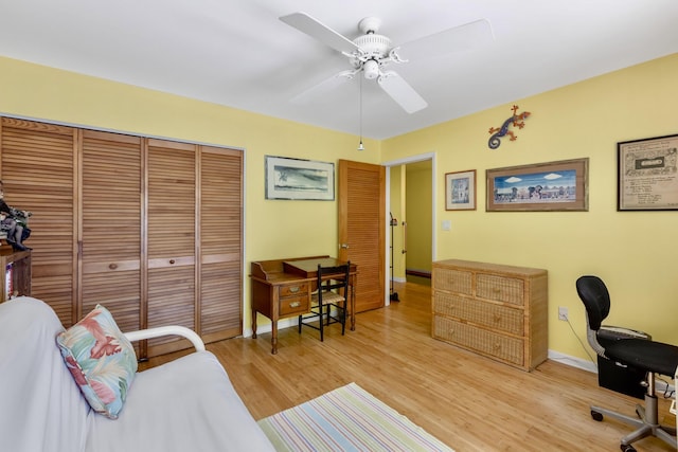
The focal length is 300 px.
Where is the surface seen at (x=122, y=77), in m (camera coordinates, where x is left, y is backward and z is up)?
(1.86, -2.57, 1.27)

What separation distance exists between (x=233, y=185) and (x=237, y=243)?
0.64 meters

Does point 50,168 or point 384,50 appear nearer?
point 384,50

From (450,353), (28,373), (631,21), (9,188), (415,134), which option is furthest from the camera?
(415,134)

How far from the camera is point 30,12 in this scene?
5.78ft

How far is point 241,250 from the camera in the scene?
3324mm

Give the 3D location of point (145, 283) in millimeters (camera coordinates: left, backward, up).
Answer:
(1795, -2783, -531)

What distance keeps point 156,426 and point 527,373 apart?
8.98ft

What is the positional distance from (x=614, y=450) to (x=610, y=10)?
250cm

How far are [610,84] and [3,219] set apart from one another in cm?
427

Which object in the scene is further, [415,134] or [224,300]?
[415,134]

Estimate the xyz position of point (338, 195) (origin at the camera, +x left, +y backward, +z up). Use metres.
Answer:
(0.01, -4.02, 0.41)

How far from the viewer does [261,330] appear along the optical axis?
3.46 metres

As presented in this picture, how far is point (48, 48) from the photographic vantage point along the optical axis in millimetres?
2129

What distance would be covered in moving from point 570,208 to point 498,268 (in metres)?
0.81

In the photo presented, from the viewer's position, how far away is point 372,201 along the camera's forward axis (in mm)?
4320

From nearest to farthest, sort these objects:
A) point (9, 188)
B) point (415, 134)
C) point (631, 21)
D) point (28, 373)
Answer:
point (28, 373) → point (631, 21) → point (9, 188) → point (415, 134)

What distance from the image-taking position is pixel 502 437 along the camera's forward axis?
1.79m

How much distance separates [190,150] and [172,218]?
70 cm

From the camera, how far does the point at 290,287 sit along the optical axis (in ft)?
9.98

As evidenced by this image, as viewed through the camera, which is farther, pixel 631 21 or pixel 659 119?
pixel 659 119

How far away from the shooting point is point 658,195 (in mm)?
2242

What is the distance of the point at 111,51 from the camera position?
217cm
